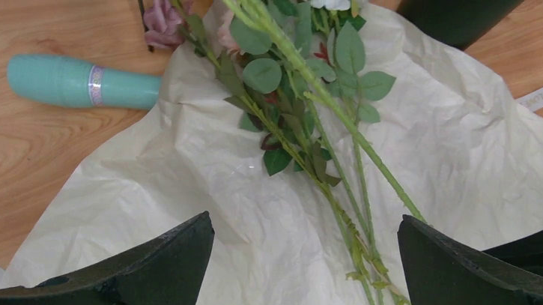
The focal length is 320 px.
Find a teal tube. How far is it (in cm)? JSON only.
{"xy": [58, 80], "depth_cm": 27.3}
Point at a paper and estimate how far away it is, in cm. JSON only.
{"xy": [488, 168], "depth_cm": 39.3}
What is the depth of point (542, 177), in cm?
42.8
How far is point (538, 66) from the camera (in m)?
0.46
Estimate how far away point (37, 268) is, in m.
0.25
